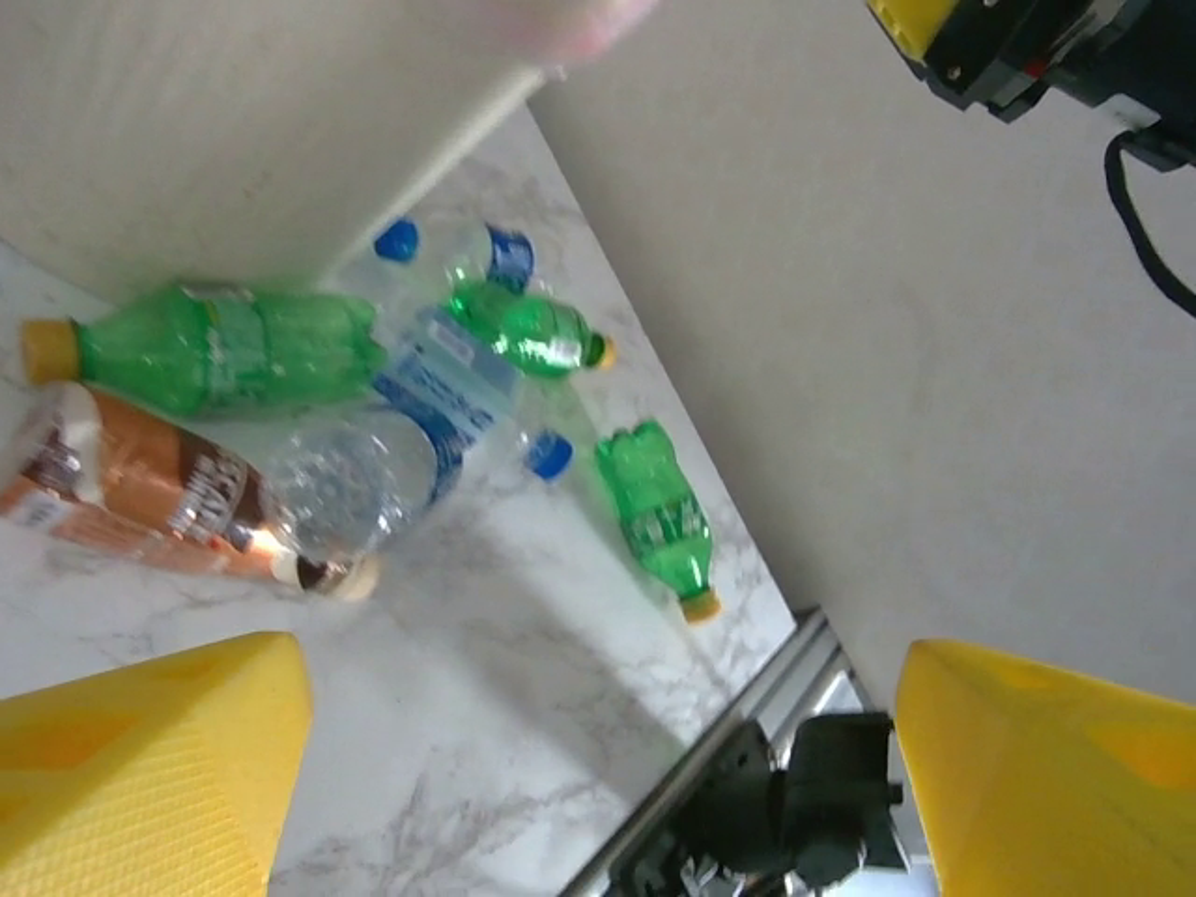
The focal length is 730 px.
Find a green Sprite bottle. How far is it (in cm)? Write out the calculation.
Pixel: (189, 350)
Edge pixels: (204, 286), (204, 412)
Apparent span = 412 - 286 = 126 px
Real span ≈ 6.0 cm
Depth = focal length × real span / apparent span = 730 × 6.0 / 126 = 34.8 cm
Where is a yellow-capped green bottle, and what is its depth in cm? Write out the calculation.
Pixel: (666, 531)
Edge pixels: (620, 430), (706, 617)
Apparent span = √((706 - 620)² + (617 - 430)²) = 206 px
Real span ≈ 15.9 cm
Depth = focal length × real span / apparent span = 730 × 15.9 / 206 = 56.3 cm
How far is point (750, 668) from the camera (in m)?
0.634
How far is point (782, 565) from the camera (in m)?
0.789
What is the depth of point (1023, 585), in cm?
66.3
